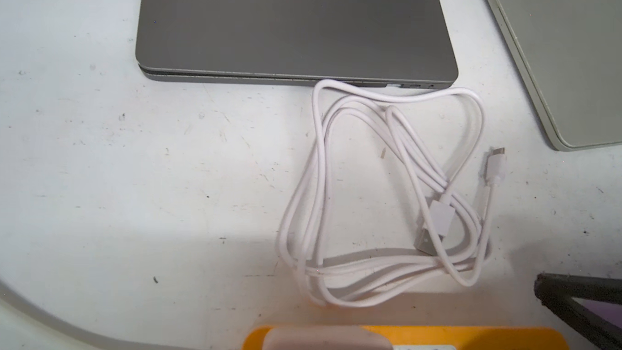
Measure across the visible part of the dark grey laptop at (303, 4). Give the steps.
True size: about 20.8 cm
Edge pixels: (142, 0), (441, 9)
Size in the image = sqrt((441 - 142)^2 + (9 - 0)^2) = 299 px
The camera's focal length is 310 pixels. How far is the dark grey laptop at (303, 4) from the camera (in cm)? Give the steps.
Distance = focal length * true size / size in the image = 310 * 20.8 / 299 = 21.6 cm
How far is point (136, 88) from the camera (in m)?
0.184
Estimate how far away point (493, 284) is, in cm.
18.7
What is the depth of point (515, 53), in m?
0.240
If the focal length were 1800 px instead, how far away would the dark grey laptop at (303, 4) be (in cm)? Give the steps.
Distance = focal length * true size / size in the image = 1800 * 20.8 / 299 = 125.2 cm
